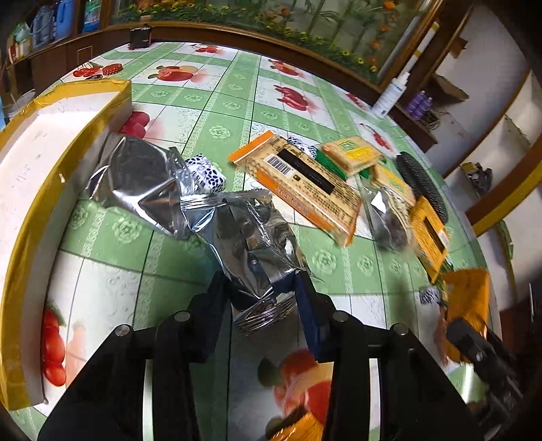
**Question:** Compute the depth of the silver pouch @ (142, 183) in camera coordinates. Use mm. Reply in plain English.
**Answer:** Roughly 121 mm from the viewpoint.

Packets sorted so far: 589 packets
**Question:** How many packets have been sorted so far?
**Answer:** So far, 589 packets have been sorted.

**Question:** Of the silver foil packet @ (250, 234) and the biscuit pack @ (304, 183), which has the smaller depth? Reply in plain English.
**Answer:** The silver foil packet is nearer the lens.

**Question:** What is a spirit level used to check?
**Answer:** Whether a surface is level or plumb

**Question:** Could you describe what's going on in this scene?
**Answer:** A black two-fingered gripper reaches over a table covered with a green and white cloth printed with red fruit. It has hold of a shiny silver packet, and more silver, orange and yellow packets are scattered around. A yellow-edged white container is on the left, and there are plants in the background at the top.

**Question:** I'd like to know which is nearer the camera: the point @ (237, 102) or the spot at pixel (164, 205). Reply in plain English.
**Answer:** The spot at pixel (164, 205).

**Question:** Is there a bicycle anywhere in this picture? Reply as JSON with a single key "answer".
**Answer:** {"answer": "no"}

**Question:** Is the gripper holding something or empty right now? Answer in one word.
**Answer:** Holding

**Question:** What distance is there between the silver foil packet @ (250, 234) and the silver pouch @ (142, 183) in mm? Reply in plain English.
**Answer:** It's about 80 mm.

